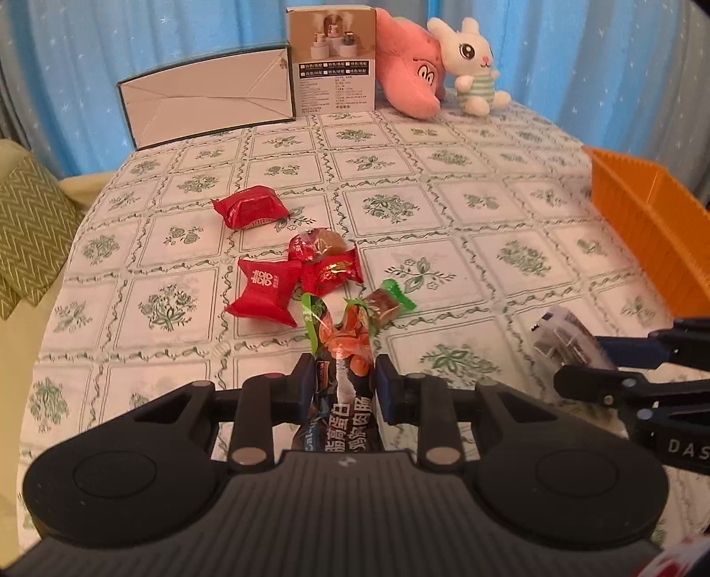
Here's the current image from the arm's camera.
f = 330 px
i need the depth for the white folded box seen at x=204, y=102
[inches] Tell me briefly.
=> That's 16.6in.
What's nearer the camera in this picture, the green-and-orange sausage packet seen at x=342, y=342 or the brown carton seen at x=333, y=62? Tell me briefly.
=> That's the green-and-orange sausage packet.
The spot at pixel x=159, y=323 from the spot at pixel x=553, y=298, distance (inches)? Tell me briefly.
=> It's about 12.4in.
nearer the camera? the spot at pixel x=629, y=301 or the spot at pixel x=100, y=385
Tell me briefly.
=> The spot at pixel x=100, y=385 is the nearer one.
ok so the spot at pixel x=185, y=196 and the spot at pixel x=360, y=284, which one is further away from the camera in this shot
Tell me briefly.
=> I'd go with the spot at pixel x=185, y=196.
